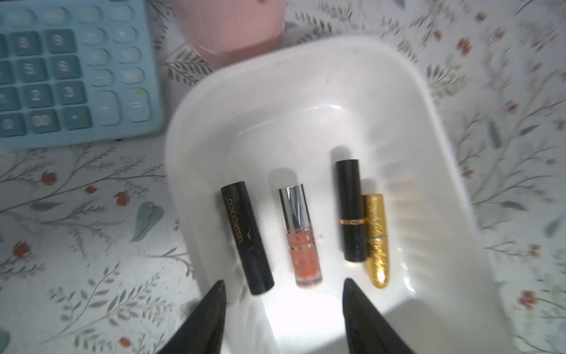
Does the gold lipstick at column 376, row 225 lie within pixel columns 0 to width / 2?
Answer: No.
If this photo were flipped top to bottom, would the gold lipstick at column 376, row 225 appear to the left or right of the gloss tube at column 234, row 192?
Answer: Right.
